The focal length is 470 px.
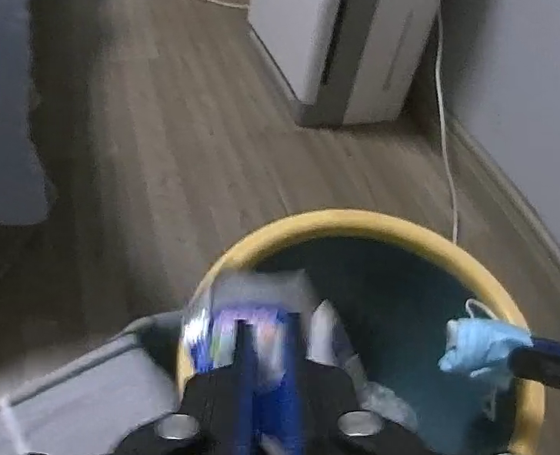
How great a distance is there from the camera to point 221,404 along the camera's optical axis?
0.292 feet

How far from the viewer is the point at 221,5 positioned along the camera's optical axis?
1209 millimetres

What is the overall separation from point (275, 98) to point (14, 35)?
25.71 inches

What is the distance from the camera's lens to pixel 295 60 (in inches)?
33.51

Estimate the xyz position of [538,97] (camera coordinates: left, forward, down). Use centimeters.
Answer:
(-42.0, 66.5, -20.7)

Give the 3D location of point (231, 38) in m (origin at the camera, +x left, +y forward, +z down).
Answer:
(0.117, 1.081, -0.456)

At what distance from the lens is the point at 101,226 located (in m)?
0.654

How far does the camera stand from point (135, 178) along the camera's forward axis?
0.728 metres

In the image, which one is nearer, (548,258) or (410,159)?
(548,258)

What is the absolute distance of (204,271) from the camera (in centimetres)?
63.8

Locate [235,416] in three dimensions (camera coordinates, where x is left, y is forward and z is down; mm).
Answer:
(8, 85, 36)

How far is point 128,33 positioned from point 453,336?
1050mm

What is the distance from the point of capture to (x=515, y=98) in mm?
711

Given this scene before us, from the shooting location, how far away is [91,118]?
2.643ft

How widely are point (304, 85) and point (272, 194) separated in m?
0.225

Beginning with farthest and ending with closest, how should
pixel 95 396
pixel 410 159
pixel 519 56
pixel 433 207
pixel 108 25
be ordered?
pixel 108 25
pixel 410 159
pixel 433 207
pixel 519 56
pixel 95 396

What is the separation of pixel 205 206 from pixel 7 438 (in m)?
0.502

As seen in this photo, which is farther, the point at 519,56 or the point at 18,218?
the point at 519,56

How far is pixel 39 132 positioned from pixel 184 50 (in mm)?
404

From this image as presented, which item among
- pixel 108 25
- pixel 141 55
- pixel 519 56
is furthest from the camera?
pixel 108 25

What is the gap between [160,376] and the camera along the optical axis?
298 millimetres

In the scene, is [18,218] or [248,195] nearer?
[18,218]

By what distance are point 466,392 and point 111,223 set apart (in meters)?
0.522
